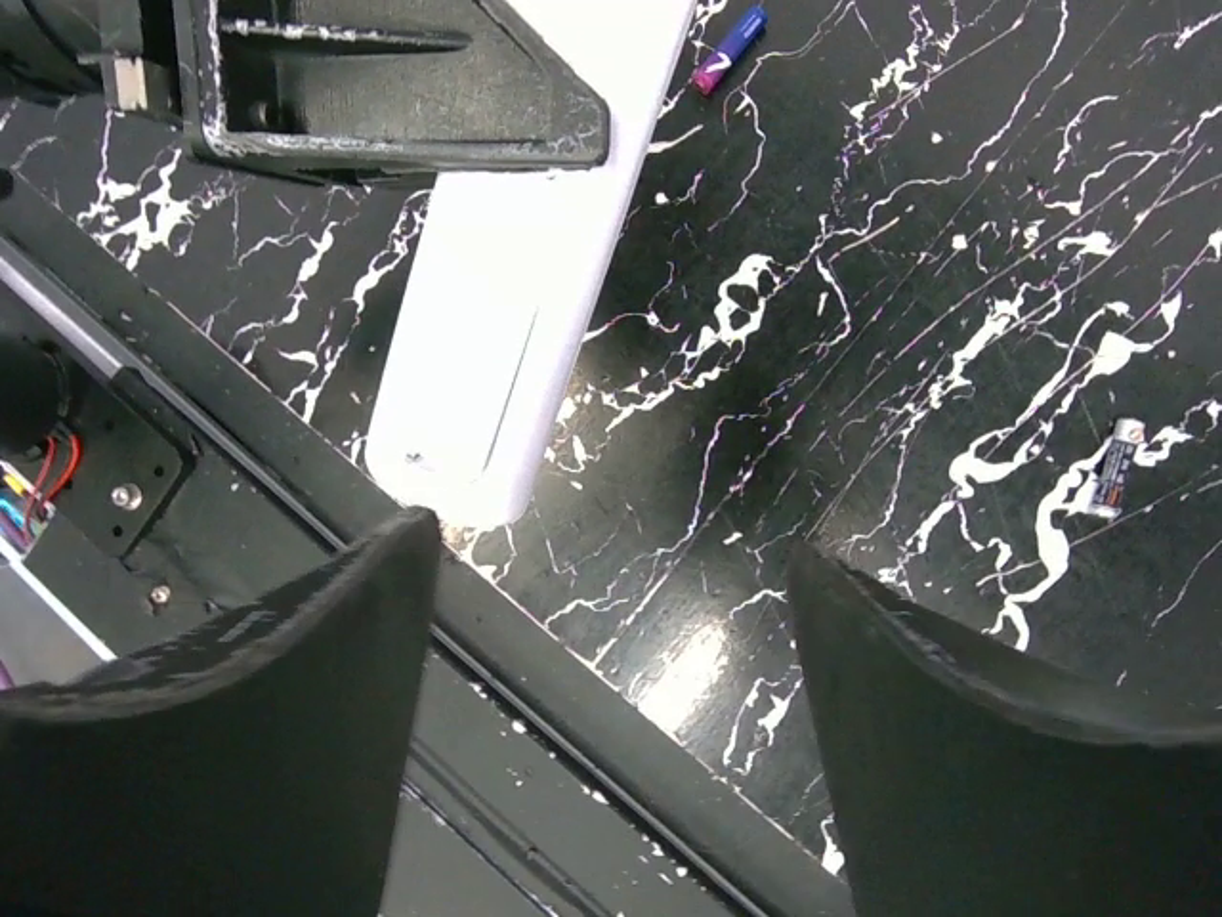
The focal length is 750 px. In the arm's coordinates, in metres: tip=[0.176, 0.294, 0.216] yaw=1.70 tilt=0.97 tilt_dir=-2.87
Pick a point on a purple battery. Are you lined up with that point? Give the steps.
Purple battery: pixel (732, 48)
Where the gripper would land if lowered vertically: (707, 545)
Error right in the picture ≈ 0.018 m
Error up in the picture ≈ 0.229 m
Picture right, in the arm's axes = (cos(yaw), sin(yaw)) = (cos(1.70), sin(1.70)) = (-0.129, 0.992)
Picture up, in the arm's axes = (-sin(yaw), cos(yaw)) = (-0.992, -0.129)
Move = error right · picture right + error up · picture up = 0.018 · (-0.129, 0.992) + 0.229 · (-0.992, -0.129) = (-0.229, -0.012) m
New position = tip + move = (0.176, 0.294) + (-0.229, -0.012) = (-0.053, 0.282) m
Length of the move = √((-0.229)² + (-0.012)²) = 0.229 m
Lined up (within 0.02 m)? 0.229 ≥ 0.02, so no
